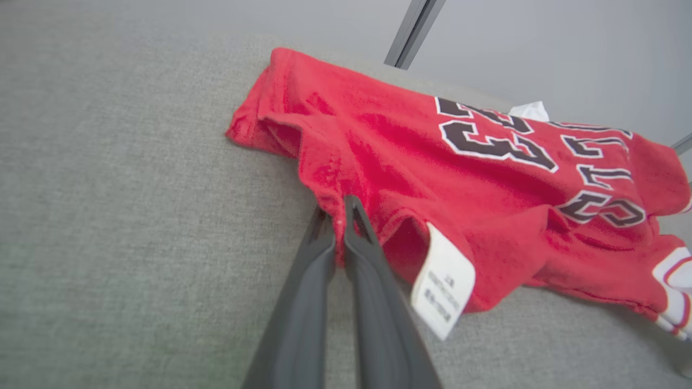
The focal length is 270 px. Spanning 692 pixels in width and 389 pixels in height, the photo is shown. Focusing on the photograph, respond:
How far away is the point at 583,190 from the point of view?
6.59 inches

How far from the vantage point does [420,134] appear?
0.608 ft

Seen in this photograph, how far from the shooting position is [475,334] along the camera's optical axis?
0.127 m

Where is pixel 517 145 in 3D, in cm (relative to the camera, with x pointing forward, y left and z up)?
(19.2, -12.8, 3.1)

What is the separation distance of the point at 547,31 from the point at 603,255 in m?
0.606

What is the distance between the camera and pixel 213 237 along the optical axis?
0.383ft

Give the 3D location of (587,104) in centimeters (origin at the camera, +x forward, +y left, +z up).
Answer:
(69.9, -67.0, 23.0)

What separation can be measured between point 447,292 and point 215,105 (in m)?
0.167

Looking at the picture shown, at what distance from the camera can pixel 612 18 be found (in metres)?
0.531

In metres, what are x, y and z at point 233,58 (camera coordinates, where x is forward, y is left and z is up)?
(0.213, 0.090, 0.106)

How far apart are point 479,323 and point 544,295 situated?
0.188ft

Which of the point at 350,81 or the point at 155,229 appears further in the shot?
the point at 350,81

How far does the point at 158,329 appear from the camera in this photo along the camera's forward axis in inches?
3.64

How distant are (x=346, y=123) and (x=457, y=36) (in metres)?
0.551

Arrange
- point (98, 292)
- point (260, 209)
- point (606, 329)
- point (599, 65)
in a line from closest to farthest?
1. point (98, 292)
2. point (260, 209)
3. point (606, 329)
4. point (599, 65)

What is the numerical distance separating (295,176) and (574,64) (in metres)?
0.800

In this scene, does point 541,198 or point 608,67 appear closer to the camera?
point 541,198

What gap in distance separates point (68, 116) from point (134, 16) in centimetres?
14.3

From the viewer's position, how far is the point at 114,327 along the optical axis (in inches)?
3.49

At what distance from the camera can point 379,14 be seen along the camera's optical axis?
52.0 centimetres

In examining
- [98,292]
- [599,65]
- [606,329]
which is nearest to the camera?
[98,292]

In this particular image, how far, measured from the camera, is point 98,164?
121mm
